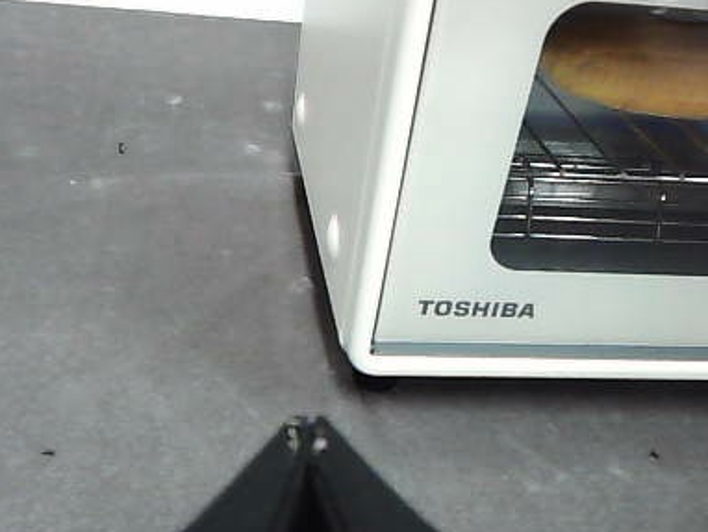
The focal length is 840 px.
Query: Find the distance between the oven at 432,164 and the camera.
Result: Roughly 25.3 cm.
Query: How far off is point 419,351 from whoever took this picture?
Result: Roughly 29.0 cm.
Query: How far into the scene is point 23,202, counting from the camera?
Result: Roughly 40.5 cm.
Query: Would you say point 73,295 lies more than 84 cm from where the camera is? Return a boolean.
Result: False
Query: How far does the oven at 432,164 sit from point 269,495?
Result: Roughly 16.7 cm.
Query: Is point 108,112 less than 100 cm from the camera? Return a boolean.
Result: True
